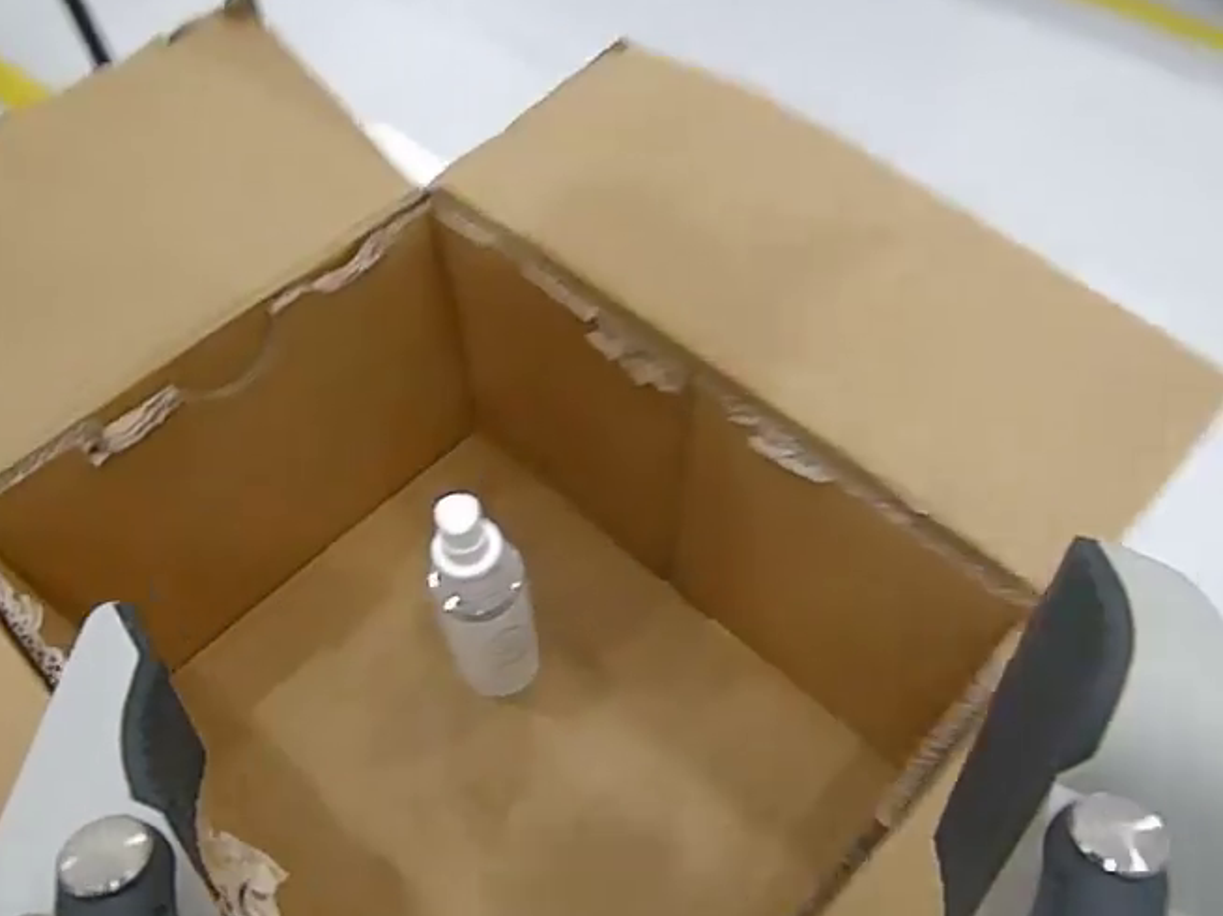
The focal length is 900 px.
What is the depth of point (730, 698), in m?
0.417
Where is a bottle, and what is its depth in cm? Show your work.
Position in the image: (479, 591)
Endpoints: (434, 606), (527, 583)
Apparent size = √((527 - 434)² + (606 - 583)²) = 96 px
Physical size ≈ 3.6 cm
Depth = focal length × physical size / apparent size = 900 × 3.6 / 96 = 33.8 cm
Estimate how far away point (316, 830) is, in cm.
39.2
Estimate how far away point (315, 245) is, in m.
0.362
